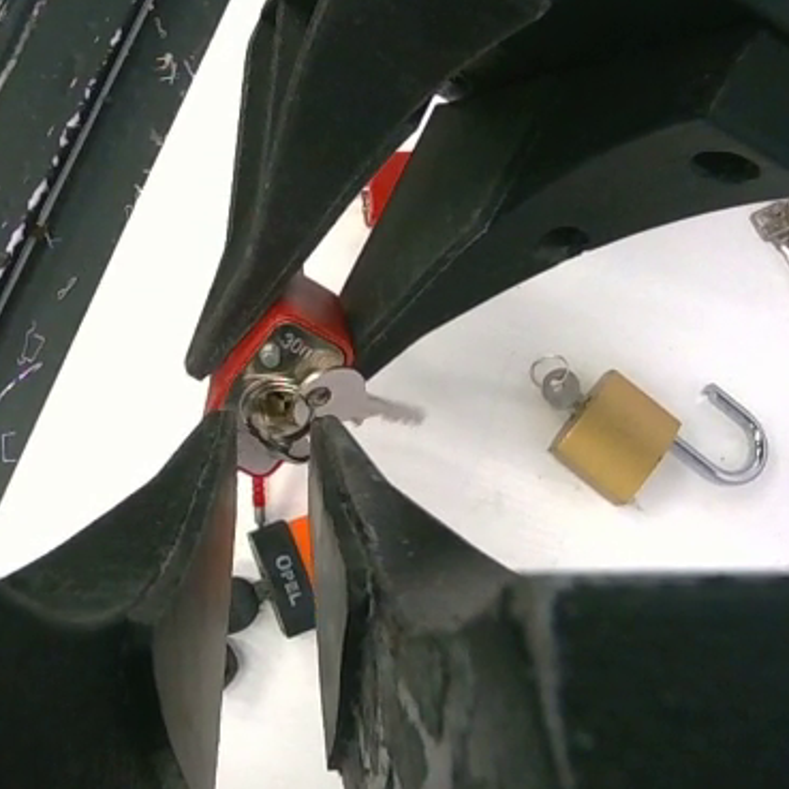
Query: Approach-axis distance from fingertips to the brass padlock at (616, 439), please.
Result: 120mm
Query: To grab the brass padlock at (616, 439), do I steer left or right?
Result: right
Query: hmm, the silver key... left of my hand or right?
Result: right
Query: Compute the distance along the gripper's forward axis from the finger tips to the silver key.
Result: 10mm
